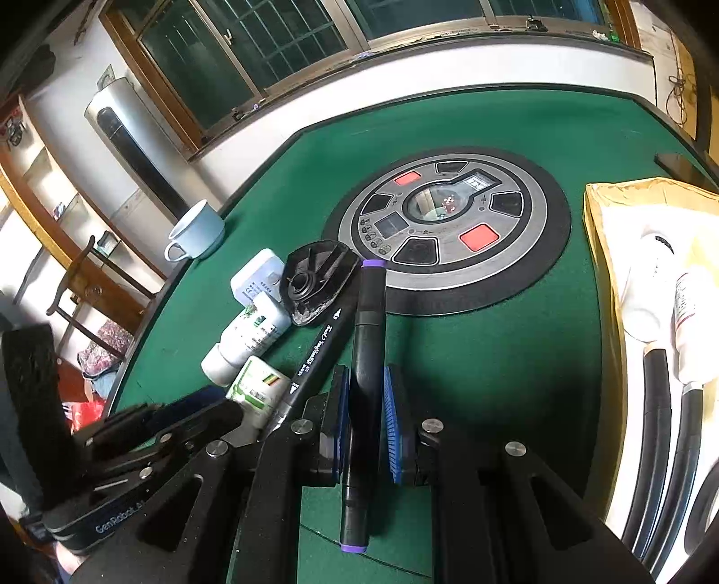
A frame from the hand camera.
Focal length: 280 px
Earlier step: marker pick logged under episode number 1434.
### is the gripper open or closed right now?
It's closed on a black marker with purple ends.

### Where along the depth axis is the spot at pixel x=375, y=433, counting from the camera? In m, please.
The camera is 0.109 m from the spot at pixel x=375, y=433.

### Compute the depth of the round grey control dial located at x=445, y=229 in camera coordinates. In m, please.
Roughly 0.198 m from the viewpoint.

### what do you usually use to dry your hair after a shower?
a towel or hair dryer

### Estimate how far from the lens the spot at pixel x=168, y=243 is. In m, please.
It's about 1.484 m away.

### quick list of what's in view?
green table, round control panel, markers, bottles, cup, tray, gripper, window, shelves, chair

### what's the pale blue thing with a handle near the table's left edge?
It's a cup.

### Is the spot at pixel x=297, y=219 nearer to the camera than the spot at pixel x=432, y=435, or the other way round?
The spot at pixel x=432, y=435 is the nearer one.

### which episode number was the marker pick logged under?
1434

